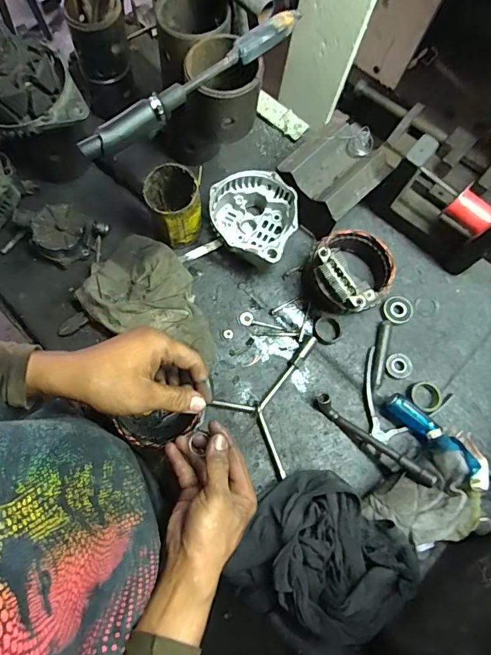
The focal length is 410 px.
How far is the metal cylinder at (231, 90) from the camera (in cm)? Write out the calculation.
Edges: (221, 34), (221, 145)
True size parallel to the image plane ≈ 13.2 cm
Apparent size = 145 - 34 = 111 px
Distance = focal length × true size / apparent size = 410 × 13.2 / 111 = 48.8 cm
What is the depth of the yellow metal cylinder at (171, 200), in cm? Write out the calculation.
Edges: (172, 162), (173, 248)
True size parallel to the image plane ≈ 12.8 cm
Apparent size = √((173 - 172)² + (248 - 162)²) = 86 px
Distance = focal length × true size / apparent size = 410 × 12.8 / 86 = 61.0 cm
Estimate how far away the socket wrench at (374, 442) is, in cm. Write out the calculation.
Edges: (315, 399), (432, 487)
True size parallel to the image plane ≈ 18.6 cm
Apparent size = √((432 - 315)² + (487 - 399)²) = 146 px
Distance = focal length × true size / apparent size = 410 × 18.6 / 146 = 52.2 cm
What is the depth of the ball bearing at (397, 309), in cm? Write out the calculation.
Edges: (380, 310), (413, 310)
True size parallel to the image plane ≈ 4.8 cm
Apparent size = 413 - 380 = 33 px
Distance = focal length × true size / apparent size = 410 × 4.8 / 33 = 59.6 cm
